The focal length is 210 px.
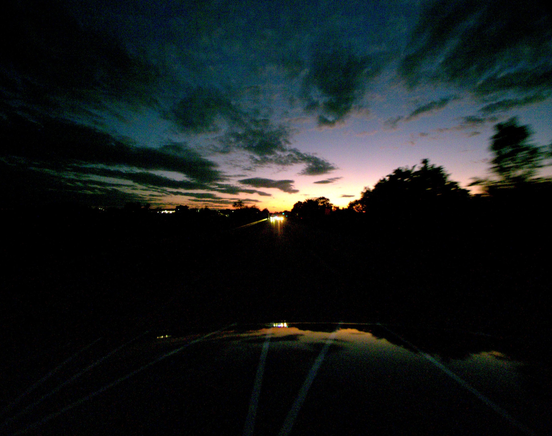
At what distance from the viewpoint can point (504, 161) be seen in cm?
1836

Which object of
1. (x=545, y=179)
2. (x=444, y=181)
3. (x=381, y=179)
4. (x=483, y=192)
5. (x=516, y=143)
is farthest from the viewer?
(x=381, y=179)

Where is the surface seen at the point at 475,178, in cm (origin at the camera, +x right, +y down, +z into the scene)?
(2063, -392, 2099)

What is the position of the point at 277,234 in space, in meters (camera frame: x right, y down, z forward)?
(0.36, 1.53, 18.07)

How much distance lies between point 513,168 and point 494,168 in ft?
6.10

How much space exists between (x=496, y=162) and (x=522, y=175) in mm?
2132

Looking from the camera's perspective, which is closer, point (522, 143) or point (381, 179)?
point (522, 143)

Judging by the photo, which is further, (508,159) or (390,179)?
(390,179)

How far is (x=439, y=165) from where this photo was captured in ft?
90.8

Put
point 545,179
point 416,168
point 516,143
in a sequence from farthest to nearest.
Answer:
point 416,168 > point 516,143 > point 545,179

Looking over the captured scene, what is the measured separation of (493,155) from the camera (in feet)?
59.2

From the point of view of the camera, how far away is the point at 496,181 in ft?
65.1

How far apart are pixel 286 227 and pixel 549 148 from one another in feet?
75.7

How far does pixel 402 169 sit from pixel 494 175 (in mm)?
14876

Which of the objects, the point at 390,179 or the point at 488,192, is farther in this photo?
the point at 390,179

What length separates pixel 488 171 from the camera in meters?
18.9

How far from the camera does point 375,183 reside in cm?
4173

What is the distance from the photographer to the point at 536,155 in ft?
55.9

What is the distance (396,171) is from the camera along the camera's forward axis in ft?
111

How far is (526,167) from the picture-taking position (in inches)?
688

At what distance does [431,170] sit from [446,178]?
3119 mm

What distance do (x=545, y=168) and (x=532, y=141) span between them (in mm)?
2375

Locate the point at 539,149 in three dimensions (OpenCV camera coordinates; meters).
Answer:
(21.92, -5.55, 17.02)
